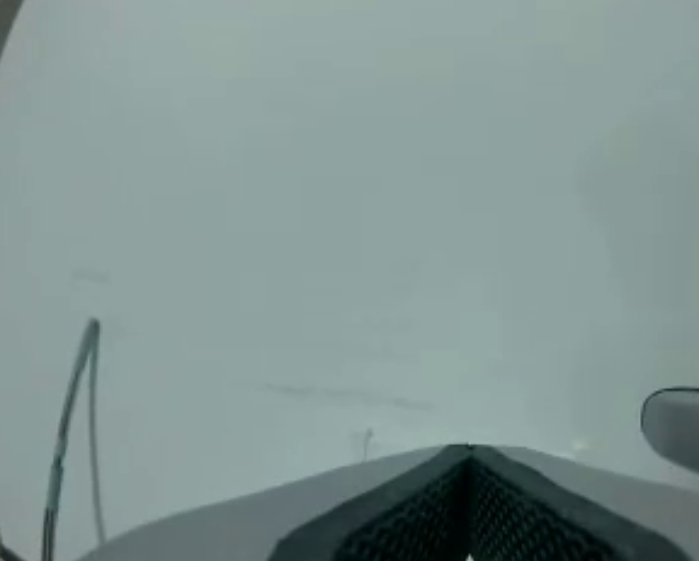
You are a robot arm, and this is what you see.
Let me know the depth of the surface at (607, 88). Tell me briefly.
It's roughly 43.5 cm from the lens.
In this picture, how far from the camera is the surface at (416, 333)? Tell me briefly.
About 53.1 cm.
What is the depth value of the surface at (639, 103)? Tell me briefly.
Maybe 42.0 cm.
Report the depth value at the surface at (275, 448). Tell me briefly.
That's 60.2 cm.
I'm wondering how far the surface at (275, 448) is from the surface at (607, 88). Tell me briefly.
Around 80.1 cm, point to point.
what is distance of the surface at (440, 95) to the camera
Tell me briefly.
Looks like 51.5 cm.
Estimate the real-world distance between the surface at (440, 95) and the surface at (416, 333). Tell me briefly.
36.8 cm
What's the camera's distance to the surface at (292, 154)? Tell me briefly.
That's 58.5 cm.
